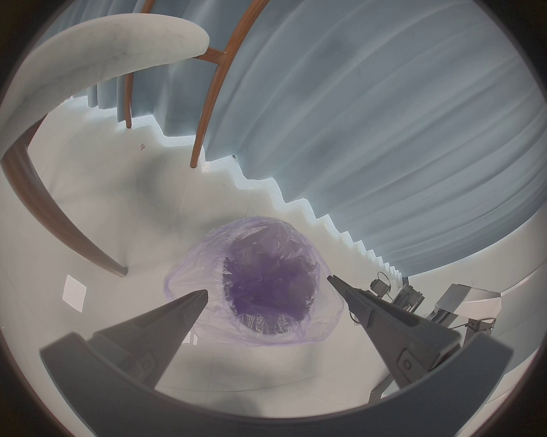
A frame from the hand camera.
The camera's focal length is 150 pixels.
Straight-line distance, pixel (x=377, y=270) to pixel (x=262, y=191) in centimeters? 121.7 cm
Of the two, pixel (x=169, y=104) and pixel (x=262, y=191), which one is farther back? Pixel (x=262, y=191)
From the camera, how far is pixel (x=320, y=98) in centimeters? 35.2 cm
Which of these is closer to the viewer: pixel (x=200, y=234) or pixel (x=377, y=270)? Pixel (x=200, y=234)
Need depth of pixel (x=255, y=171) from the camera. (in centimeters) 55.6 cm
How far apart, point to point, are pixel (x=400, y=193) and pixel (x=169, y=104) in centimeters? 100.8 cm
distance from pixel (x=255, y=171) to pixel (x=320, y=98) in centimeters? 34.2 cm
